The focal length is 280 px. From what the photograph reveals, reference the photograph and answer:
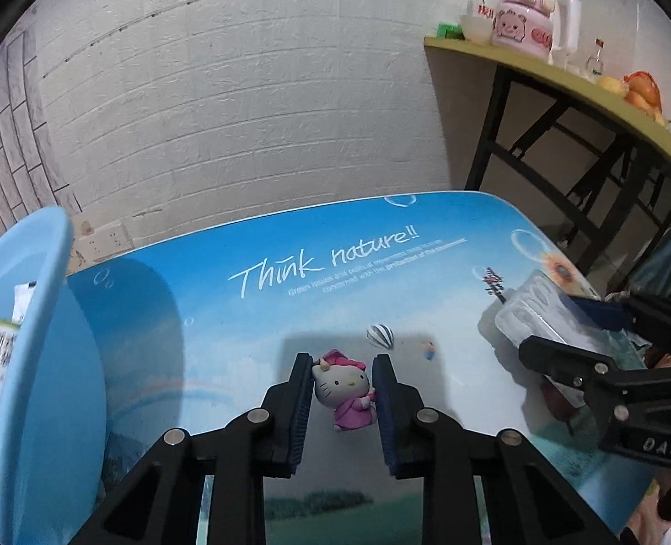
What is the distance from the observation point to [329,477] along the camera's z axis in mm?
106

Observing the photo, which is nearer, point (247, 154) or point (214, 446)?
point (214, 446)

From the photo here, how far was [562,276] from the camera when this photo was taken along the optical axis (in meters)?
0.203

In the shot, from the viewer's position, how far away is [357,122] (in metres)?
0.603

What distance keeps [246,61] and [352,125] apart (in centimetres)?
29.1

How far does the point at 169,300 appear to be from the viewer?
0.180 metres

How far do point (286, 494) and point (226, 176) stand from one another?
2.156 ft

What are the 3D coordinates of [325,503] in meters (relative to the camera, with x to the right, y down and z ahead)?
(-0.005, 0.104, 0.096)

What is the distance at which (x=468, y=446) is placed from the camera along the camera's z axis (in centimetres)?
5.8

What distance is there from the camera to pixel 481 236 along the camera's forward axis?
23.8cm

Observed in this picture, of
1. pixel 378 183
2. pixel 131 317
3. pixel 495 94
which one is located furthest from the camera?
pixel 378 183

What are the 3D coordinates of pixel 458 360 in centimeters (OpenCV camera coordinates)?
(7.3, 5.1, 14.9)

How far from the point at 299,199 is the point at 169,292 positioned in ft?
1.886

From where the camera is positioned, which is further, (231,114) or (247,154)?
(247,154)

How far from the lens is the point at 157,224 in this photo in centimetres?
63.5

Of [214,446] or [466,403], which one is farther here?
[466,403]

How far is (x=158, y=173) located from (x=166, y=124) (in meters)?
0.124

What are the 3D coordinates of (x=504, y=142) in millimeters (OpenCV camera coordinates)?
(434, -347, 582)

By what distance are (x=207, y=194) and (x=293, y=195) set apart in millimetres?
222

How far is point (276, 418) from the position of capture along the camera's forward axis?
0.253 feet

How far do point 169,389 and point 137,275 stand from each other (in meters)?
0.118

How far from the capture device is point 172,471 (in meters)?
0.048

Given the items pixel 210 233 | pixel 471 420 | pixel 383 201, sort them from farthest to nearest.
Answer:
1. pixel 383 201
2. pixel 210 233
3. pixel 471 420
